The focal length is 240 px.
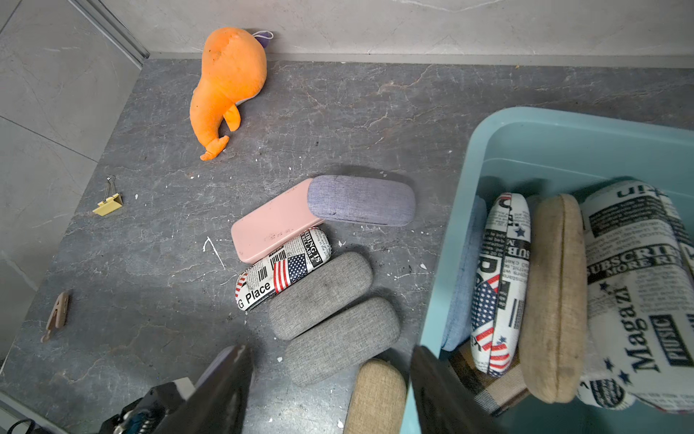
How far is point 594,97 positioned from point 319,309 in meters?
0.499

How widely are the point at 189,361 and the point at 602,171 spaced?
554mm

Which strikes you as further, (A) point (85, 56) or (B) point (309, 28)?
(A) point (85, 56)

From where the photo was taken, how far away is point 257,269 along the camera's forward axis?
0.372 metres

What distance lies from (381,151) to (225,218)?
29.7 cm

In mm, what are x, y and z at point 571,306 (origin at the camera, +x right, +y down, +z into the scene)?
(179, 62, 183)

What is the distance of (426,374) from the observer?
8.1cm

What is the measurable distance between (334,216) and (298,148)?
167mm

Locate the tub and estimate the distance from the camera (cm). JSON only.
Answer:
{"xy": [563, 124], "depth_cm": 19.1}

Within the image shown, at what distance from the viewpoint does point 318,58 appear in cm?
49.4

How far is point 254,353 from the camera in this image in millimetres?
365

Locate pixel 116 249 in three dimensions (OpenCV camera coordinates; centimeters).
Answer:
(-42.3, 5.8, 47.2)

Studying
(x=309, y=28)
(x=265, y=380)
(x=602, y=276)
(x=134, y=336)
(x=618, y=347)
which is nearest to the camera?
(x=618, y=347)

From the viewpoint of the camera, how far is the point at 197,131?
0.460 m

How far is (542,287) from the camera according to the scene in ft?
0.648

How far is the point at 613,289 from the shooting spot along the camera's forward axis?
0.582ft

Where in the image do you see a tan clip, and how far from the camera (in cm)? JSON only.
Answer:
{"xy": [58, 314], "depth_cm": 44.6}

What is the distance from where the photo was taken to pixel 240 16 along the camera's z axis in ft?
1.590

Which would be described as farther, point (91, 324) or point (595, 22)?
point (91, 324)
